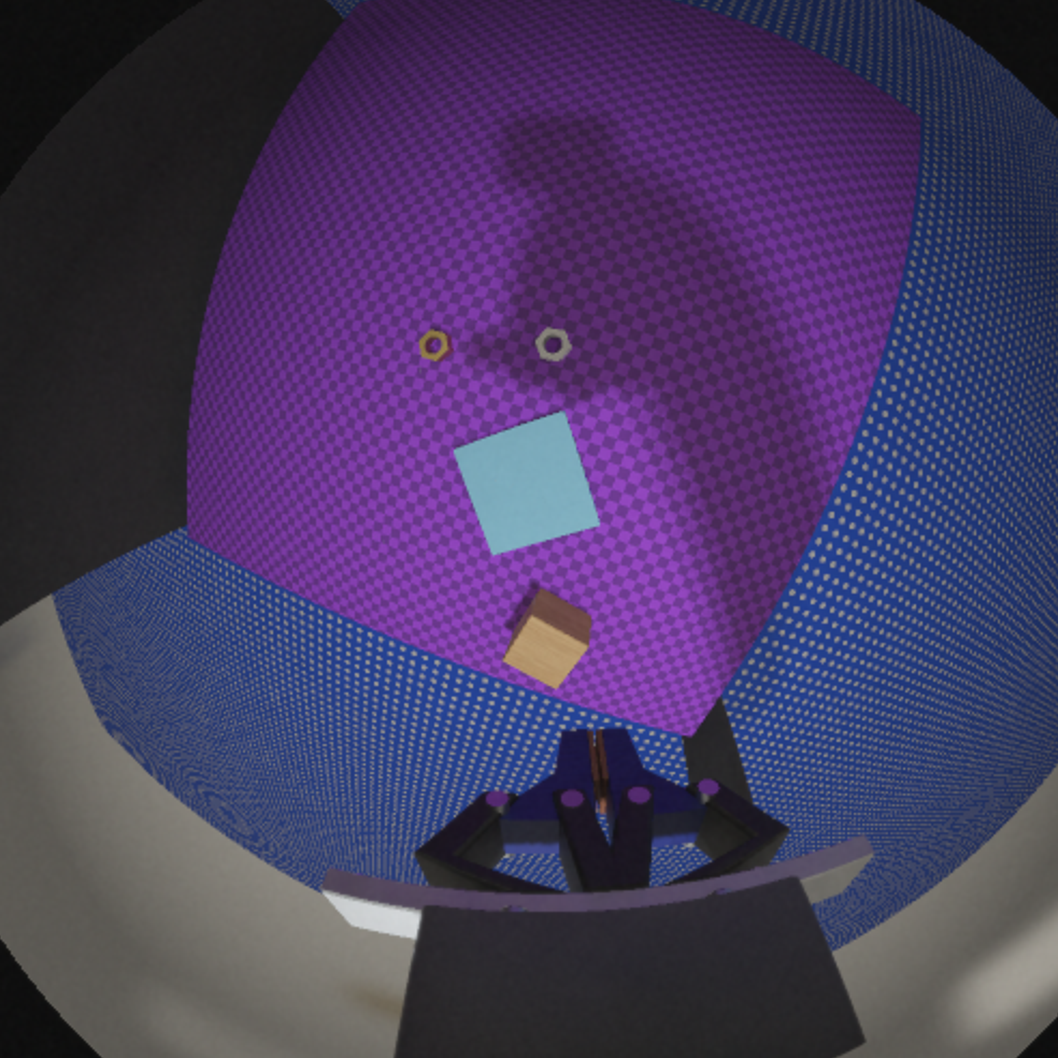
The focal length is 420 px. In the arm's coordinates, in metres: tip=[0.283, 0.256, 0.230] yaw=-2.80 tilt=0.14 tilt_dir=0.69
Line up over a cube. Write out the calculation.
Cube: at (549, 639)
Spot straight below the gripper: (604, 502)
Error right in the picture ≈ -0.042 m
Error up in the picture ≈ -0.107 m
Picture right, in the arm's axes = (cos(yaw), sin(yaw)) = (cos(-2.80), sin(-2.80)) = (-0.942, -0.335)
Picture up, in the arm's axes = (-sin(yaw), cos(yaw)) = (0.335, -0.942)
Move = error right × picture right + error up × picture up = -0.042 × (-0.942, -0.335) + (-0.107) × (0.335, -0.942) = (0.004, 0.115) m
Target = tip + move = (0.283, 0.256) + (0.004, 0.115) = (0.287, 0.371) m
Length of the move = √(0.004² + 0.115²) = 0.115 m
Lined up before moving (within 0.02 m)? 0.115 ≥ 0.02, so no
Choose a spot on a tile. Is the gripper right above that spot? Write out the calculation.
Tile: at (527, 484)
Spot straight below the gripper: (604, 502)
Error right in the picture ≈ -0.067 m
Error up in the picture ≈ 0.015 m
Picture right, in the arm's axes = (cos(yaw), sin(yaw)) = (cos(-2.80), sin(-2.80)) = (-0.942, -0.335)
Picture up, in the arm's axes = (-sin(yaw), cos(yaw)) = (0.335, -0.942)
Move = error right × picture right + error up × picture up = -0.067 × (-0.942, -0.335) + 0.015 × (0.335, -0.942) = (0.068, 0.008) m
Target = tip + move = (0.283, 0.256) + (0.068, 0.008) = (0.351, 0.264) m
Length of the move = √(0.068² + 0.008²) = 0.068 m
Lined up (within 0.02 m)? 0.068 ≥ 0.02, so no
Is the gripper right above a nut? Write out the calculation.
Nut: at (547, 336)
Spot straight below the gripper: (604, 502)
Error right in the picture ≈ -0.048 m
Error up in the picture ≈ 0.142 m
Picture right, in the arm's axes = (cos(yaw), sin(yaw)) = (cos(-2.80), sin(-2.80)) = (-0.942, -0.335)
Picture up, in the arm's axes = (-sin(yaw), cos(yaw)) = (0.335, -0.942)
Move = error right × picture right + error up × picture up = -0.048 × (-0.942, -0.335) + 0.142 × (0.335, -0.942) = (0.093, -0.118) m
Target = tip + move = (0.283, 0.256) + (0.093, -0.118) = (0.376, 0.138) m
Length of the move = √(0.093² + (-0.118)²) = 0.150 m
Lined up (within 0.02 m)? 0.150 ≥ 0.02, so no
